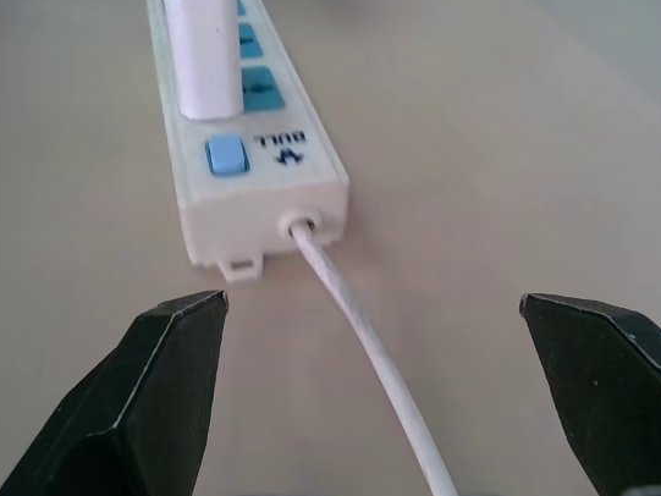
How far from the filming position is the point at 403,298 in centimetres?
18.8

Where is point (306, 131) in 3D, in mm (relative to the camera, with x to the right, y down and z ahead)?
(-9, -43, 181)

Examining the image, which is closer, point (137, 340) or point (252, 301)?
point (137, 340)

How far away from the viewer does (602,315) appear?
0.08 m

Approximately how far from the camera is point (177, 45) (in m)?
0.16

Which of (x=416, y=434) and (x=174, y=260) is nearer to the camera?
(x=416, y=434)

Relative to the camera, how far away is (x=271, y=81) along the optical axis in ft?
0.66

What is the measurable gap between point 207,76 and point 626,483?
161mm

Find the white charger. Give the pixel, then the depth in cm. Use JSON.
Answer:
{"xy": [200, 44], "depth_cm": 15.9}

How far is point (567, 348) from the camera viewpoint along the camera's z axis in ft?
0.28

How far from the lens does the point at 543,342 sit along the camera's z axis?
0.10 metres

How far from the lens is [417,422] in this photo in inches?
4.82

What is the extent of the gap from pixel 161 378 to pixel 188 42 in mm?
126

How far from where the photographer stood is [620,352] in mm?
70

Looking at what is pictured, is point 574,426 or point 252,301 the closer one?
point 574,426

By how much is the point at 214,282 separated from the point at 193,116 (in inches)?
2.45

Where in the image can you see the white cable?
(386, 378)

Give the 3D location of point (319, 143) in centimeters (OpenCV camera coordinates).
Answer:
(-0.4, -3.8, 17.8)
